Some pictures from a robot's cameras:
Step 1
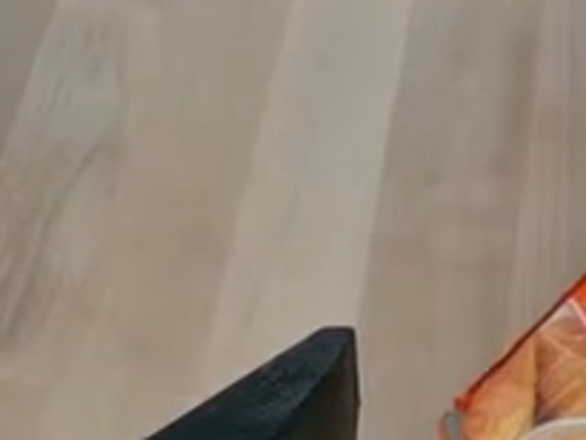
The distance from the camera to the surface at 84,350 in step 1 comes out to 32 cm.
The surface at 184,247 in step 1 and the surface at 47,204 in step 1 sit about 5 cm from each other.
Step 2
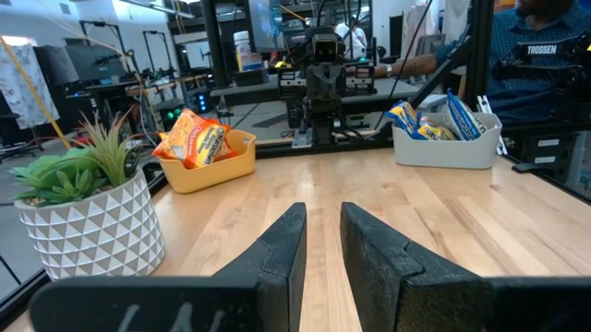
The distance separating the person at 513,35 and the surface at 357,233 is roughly 105 cm.
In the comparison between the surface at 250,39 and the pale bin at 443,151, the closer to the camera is the pale bin at 443,151.
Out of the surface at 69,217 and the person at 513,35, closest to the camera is the surface at 69,217.
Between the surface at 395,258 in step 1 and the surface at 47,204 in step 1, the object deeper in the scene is the surface at 47,204 in step 1.
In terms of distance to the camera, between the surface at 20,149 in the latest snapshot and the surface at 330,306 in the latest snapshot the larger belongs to the surface at 20,149 in the latest snapshot.
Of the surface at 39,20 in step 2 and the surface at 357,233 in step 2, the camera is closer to the surface at 357,233 in step 2.
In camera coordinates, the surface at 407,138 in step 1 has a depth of 32 cm.
